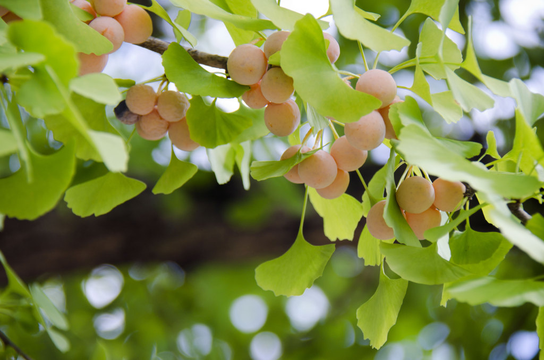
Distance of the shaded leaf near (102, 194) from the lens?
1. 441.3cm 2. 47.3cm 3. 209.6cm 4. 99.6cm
2.
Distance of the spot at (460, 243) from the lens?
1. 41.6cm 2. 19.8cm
1.
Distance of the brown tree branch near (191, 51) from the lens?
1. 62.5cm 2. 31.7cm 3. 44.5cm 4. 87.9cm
3.
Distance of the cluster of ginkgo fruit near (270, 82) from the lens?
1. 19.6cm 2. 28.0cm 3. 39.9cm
3.
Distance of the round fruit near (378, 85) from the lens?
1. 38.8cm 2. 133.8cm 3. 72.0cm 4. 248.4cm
1.
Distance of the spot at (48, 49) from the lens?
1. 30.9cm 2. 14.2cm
1.
